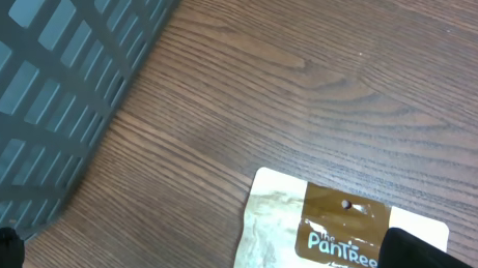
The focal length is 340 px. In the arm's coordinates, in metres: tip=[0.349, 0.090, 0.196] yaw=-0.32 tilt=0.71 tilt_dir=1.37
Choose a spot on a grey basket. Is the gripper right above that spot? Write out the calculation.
Grey basket: at (12, 26)
Where the gripper would land: (216, 226)
Error right in the image ~ -0.078 m
Error up in the image ~ 0.084 m
Image right, in the arm's axes = (cos(yaw), sin(yaw)) = (cos(-0.32), sin(-0.32)) = (0.949, -0.315)
Image up, in the arm's axes = (-sin(yaw), cos(yaw)) = (0.315, 0.949)
Move = error right * image right + error up * image up = -0.078 * (0.949, -0.315) + 0.084 * (0.315, 0.949) = (-0.048, 0.104) m
Goal = tip + move = (0.349, 0.090) + (-0.048, 0.104) = (0.301, 0.194) m
Length of the move = sqrt((-0.048)**2 + 0.104**2) = 0.115 m
Lined up (within 0.02 m)? 0.115 >= 0.02, so no
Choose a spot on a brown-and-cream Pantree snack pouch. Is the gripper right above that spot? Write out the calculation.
Brown-and-cream Pantree snack pouch: at (316, 227)
Where the gripper would land: (216, 226)
Error right in the image ~ 0.080 m
Error up in the image ~ 0.001 m
Image right, in the arm's axes = (cos(yaw), sin(yaw)) = (cos(-0.32), sin(-0.32)) = (0.949, -0.315)
Image up, in the arm's axes = (-sin(yaw), cos(yaw)) = (0.315, 0.949)
Move = error right * image right + error up * image up = 0.080 * (0.949, -0.315) + 0.001 * (0.315, 0.949) = (0.076, -0.024) m
Goal = tip + move = (0.349, 0.090) + (0.076, -0.024) = (0.425, 0.066) m
Length of the move = sqrt(0.076**2 + (-0.024)**2) = 0.080 m
Lined up (within 0.02 m)? 0.080 >= 0.02, so no
